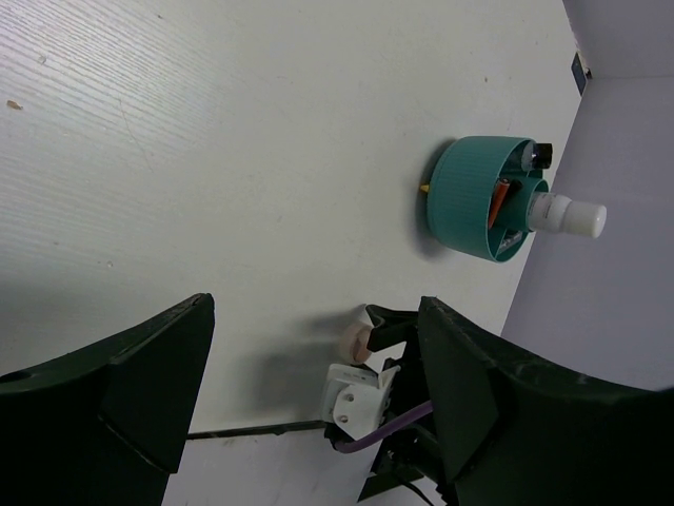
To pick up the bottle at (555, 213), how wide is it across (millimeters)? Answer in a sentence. From the image, the width of the bottle at (555, 213) is estimated at 36mm.
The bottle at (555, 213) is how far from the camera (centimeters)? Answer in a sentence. The bottle at (555, 213) has a depth from the camera of 43.8cm.
